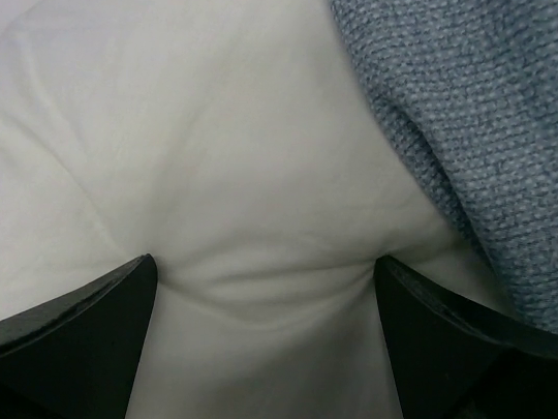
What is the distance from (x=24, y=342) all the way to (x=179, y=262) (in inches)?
2.90

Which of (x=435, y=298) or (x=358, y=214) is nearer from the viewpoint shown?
(x=435, y=298)

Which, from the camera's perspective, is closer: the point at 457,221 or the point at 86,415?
the point at 86,415

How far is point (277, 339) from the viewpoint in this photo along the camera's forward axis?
0.145 metres

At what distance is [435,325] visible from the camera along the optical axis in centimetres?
9.2

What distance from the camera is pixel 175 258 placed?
0.482ft

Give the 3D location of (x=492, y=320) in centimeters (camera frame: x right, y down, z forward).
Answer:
(4.6, 2.4, 8.6)

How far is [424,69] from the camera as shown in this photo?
0.392ft

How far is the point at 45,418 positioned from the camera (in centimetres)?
7.9

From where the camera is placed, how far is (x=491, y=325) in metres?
0.083

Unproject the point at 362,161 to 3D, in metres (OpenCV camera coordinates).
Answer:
(0.029, -0.016, 0.141)

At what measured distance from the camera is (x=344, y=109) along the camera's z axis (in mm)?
143

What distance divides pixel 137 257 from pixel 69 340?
5.3 cm

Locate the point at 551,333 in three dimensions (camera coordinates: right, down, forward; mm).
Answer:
(54, 25, 79)

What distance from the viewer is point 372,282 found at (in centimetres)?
14.8

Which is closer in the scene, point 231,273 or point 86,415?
point 86,415

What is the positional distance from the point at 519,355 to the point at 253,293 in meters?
0.096

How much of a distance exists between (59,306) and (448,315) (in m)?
0.090

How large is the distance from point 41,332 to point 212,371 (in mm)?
77

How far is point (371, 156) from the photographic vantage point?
141mm
